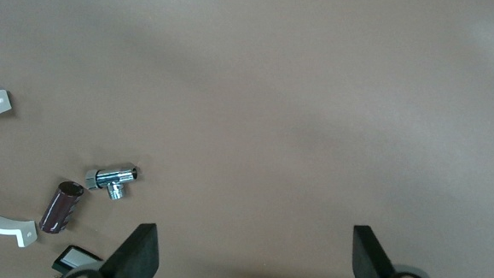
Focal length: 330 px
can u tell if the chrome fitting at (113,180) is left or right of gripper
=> Left
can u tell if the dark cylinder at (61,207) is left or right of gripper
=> Left
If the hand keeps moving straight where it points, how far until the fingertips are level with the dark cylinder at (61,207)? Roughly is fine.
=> About 24 cm
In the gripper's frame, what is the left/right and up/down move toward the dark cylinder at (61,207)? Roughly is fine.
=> 26 cm left; 7 cm down
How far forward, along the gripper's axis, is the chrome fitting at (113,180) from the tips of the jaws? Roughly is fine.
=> About 24 cm
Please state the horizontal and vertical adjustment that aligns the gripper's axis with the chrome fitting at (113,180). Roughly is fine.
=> 19 cm left; 4 cm down
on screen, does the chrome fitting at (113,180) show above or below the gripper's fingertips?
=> Above
